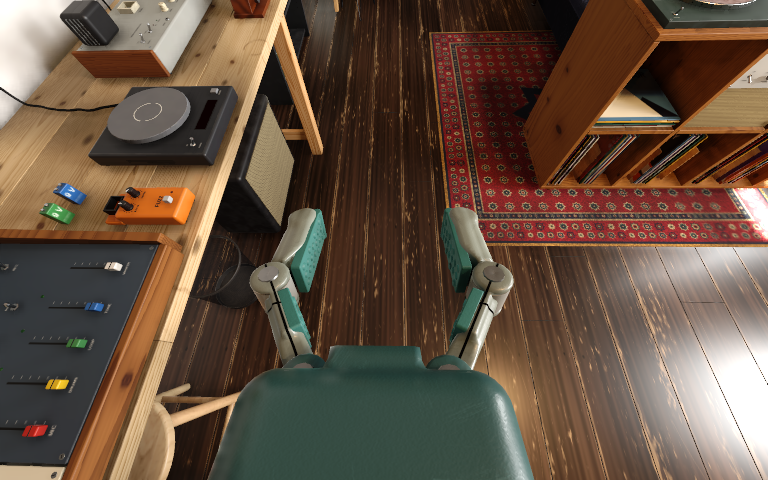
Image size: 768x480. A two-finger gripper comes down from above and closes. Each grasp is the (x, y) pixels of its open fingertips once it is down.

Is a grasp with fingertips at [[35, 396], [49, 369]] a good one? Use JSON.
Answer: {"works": false, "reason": "misses"}

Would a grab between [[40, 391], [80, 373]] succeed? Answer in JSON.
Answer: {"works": true}

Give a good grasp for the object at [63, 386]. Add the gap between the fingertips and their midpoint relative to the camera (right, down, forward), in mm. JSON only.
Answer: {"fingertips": [[54, 397], [67, 371]], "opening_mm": 34, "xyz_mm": [-465, 207, 401]}

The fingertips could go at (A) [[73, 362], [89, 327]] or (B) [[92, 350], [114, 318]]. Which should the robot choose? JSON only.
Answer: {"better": "A", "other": "misses"}

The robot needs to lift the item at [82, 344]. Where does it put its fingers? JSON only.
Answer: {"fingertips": [[75, 355], [85, 332]]}

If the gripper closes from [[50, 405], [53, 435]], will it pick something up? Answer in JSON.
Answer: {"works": false, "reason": "slips"}

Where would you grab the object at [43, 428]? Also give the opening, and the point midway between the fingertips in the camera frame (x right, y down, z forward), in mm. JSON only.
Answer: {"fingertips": [[32, 445], [46, 414]], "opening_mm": 34, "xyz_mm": [-466, 256, 376]}

